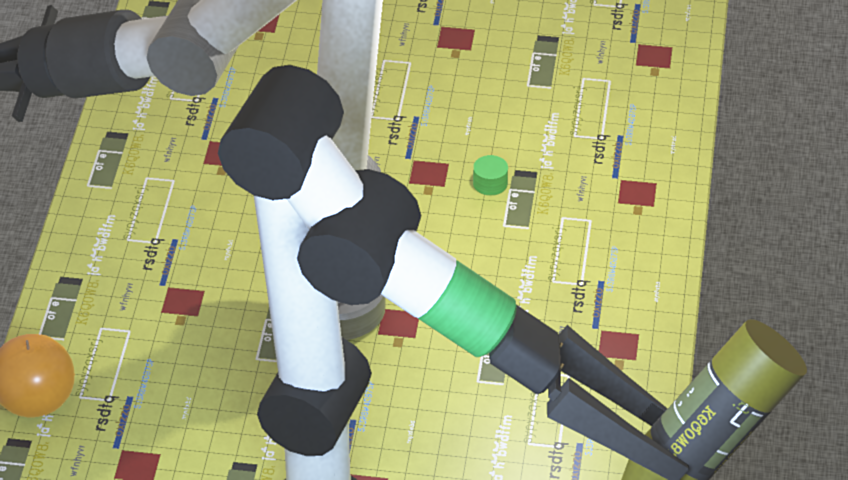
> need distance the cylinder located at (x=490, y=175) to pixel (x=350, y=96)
I get 0.35 m.
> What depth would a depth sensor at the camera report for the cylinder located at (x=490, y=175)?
2.71 m.
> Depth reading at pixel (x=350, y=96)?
It's 2.39 m away.
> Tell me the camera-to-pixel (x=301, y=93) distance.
Maybe 2.09 m.
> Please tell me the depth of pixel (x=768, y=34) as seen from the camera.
It's about 4.08 m away.
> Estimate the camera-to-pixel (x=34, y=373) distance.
Depth: 2.47 m.
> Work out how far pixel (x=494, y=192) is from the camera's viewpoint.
I'd say 2.72 m.
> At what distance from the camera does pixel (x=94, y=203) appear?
Maybe 2.71 m.
